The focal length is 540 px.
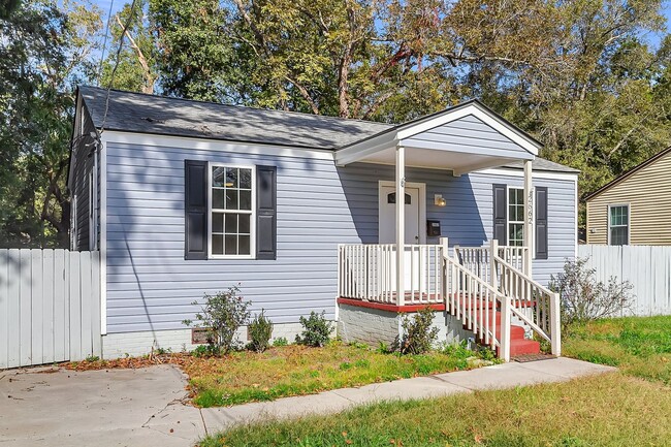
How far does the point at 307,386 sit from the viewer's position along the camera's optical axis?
602 cm

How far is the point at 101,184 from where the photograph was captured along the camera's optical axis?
25.3 ft

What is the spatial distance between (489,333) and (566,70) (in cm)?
1704

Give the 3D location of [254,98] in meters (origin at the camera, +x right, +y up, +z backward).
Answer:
(-3.29, 5.08, -21.88)

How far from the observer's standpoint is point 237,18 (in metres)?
22.0

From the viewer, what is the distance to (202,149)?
8.45m

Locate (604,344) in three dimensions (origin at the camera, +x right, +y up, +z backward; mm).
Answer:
(4250, -1909, -8508)

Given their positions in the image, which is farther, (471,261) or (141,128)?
(471,261)

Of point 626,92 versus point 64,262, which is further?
point 626,92

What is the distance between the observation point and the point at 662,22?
81.1 ft

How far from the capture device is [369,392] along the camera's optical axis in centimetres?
598

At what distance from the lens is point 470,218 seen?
1091 centimetres

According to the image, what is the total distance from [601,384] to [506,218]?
5.68 m

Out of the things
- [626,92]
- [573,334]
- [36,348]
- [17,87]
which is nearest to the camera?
[36,348]

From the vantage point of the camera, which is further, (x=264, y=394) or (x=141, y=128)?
(x=141, y=128)

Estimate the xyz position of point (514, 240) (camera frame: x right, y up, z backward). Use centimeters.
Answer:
(383, -35, -1150)

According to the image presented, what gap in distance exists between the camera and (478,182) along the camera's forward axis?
1098 centimetres

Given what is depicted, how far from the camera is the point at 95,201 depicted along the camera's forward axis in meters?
7.98

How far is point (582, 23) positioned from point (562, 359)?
22.0 m

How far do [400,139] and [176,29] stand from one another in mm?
15781

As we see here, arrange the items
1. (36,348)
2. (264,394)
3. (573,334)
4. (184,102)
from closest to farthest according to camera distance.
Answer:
(264,394), (36,348), (573,334), (184,102)

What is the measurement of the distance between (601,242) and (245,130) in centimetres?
1374

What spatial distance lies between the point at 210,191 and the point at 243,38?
14.6 m
